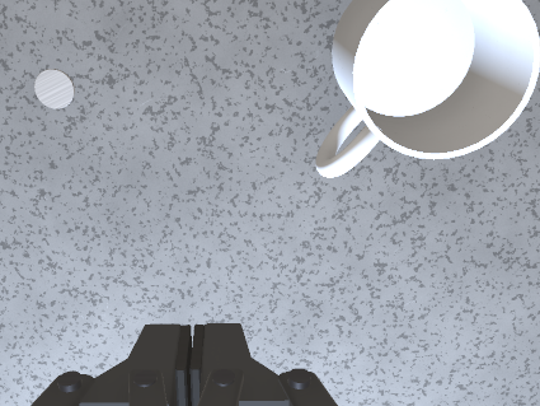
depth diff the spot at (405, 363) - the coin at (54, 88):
8.5 cm
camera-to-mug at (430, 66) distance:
32.2 cm
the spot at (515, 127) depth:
34.2 cm
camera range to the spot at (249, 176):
35.0 cm
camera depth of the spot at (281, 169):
34.9 cm
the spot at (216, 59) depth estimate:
32.1 cm
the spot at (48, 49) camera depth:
31.6 cm
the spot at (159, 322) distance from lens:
39.1 cm
